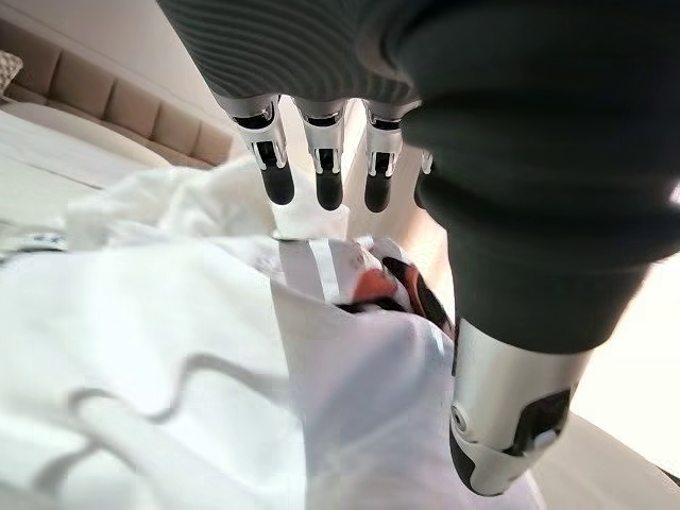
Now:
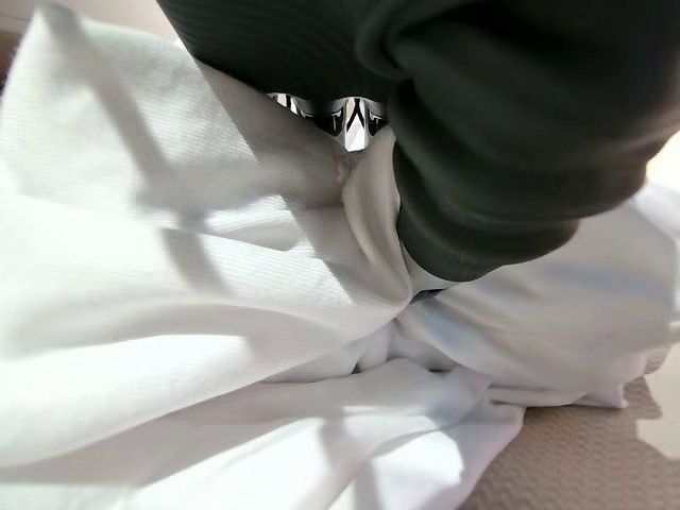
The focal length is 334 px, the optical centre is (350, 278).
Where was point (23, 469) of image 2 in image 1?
out of view
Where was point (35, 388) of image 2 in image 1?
out of view
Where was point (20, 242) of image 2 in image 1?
out of view
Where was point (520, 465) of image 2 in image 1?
out of view
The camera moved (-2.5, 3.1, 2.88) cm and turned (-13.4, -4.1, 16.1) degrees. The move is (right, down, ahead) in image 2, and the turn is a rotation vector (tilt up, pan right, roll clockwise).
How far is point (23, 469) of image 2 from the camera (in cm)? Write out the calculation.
In image 1: out of view, so can't triangulate
Depth ≈ 9.7 cm
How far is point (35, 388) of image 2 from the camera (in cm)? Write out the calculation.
In image 1: out of view, so can't triangulate
Depth ≈ 7.9 cm
